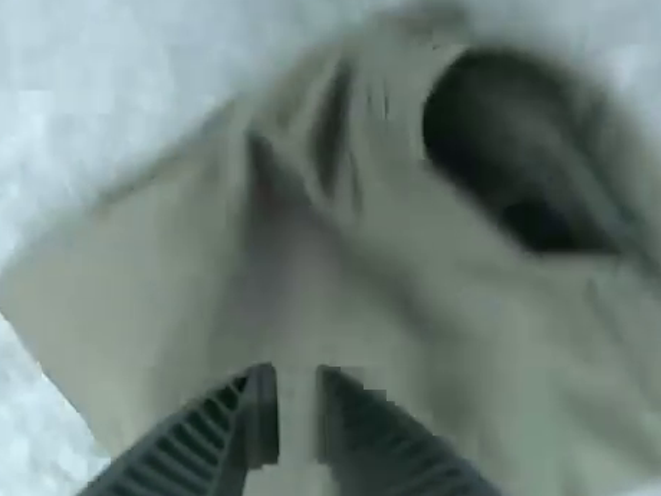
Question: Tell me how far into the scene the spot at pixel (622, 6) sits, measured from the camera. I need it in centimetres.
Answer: About 20.4 cm

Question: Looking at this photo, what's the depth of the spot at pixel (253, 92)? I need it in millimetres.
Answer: About 206 mm

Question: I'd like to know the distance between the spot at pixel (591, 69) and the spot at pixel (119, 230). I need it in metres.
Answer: About 0.154 m

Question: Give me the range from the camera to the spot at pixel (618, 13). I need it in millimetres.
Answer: About 204 mm

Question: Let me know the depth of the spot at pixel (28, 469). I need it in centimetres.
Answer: About 21.1 cm

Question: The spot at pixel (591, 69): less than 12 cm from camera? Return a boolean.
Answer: False

